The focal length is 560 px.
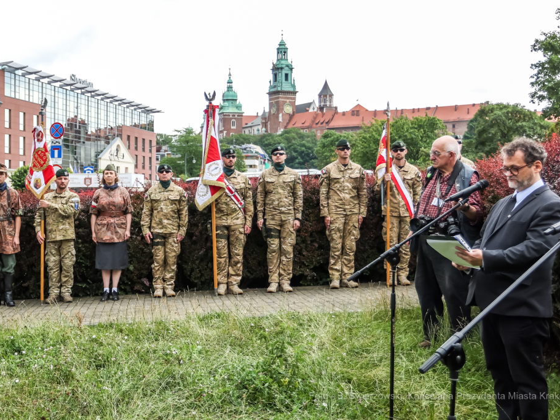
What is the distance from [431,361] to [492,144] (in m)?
49.3

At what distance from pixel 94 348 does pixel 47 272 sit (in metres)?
4.19

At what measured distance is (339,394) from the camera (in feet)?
14.8

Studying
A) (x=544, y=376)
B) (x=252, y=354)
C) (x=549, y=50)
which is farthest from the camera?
(x=549, y=50)

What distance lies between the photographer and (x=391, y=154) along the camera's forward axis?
31.5 feet

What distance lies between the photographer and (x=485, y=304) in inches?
147

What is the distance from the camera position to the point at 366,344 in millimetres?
5781

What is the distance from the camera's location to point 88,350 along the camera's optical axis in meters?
5.66

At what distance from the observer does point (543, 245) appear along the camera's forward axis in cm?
337

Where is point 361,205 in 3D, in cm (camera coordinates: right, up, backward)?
(144, 9, -983)

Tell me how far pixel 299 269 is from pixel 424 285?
4.58 m

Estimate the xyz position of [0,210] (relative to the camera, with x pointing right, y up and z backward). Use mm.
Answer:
(-4325, -10, -8678)

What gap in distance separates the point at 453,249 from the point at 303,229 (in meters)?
6.53

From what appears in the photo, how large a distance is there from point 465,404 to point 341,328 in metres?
2.05

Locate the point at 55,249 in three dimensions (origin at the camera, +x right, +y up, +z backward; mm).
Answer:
(-3579, -628, -8941)

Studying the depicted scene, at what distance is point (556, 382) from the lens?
444 cm

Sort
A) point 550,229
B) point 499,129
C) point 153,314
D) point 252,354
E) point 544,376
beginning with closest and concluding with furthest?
point 550,229 → point 544,376 → point 252,354 → point 153,314 → point 499,129

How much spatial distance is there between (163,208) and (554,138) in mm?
5885

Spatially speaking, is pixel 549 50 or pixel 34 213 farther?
pixel 549 50

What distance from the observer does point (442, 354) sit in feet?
7.92

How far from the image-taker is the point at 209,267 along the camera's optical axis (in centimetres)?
980

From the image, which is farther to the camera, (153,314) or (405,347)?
(153,314)

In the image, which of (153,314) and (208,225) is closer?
(153,314)
